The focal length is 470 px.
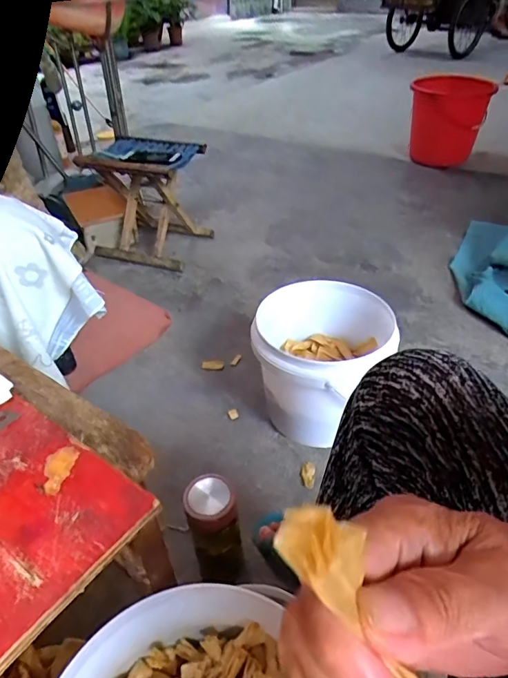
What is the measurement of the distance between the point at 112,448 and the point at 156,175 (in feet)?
3.270

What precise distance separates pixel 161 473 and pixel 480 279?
0.966 meters

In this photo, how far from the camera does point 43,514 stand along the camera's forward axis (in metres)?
0.304

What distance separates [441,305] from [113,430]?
1.068 meters

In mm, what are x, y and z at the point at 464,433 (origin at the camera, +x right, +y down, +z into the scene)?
(159, 71, 355)

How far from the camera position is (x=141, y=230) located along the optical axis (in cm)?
153.8

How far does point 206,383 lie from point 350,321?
0.338 m

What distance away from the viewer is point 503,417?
362 mm

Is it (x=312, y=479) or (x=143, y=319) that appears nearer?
(x=312, y=479)

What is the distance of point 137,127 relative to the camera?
7.657ft

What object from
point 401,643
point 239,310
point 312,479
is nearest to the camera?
point 401,643

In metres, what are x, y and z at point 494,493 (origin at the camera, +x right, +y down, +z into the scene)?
(0.173, 0.111, 0.337)

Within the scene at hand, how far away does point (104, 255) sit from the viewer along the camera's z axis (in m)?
1.424

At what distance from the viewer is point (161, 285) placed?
4.365 feet

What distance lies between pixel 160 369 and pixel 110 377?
109 millimetres

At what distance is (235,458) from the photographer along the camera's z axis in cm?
85.7

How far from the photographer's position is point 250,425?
3.022 feet

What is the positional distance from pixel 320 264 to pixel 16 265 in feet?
3.099

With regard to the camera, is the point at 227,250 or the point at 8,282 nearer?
the point at 8,282

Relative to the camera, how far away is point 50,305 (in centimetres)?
66.8

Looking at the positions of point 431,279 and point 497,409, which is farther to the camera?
point 431,279

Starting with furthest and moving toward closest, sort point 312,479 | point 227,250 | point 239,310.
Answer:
point 227,250 > point 239,310 > point 312,479

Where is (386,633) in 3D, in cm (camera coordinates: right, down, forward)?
(3.7, 8.1, 12.9)
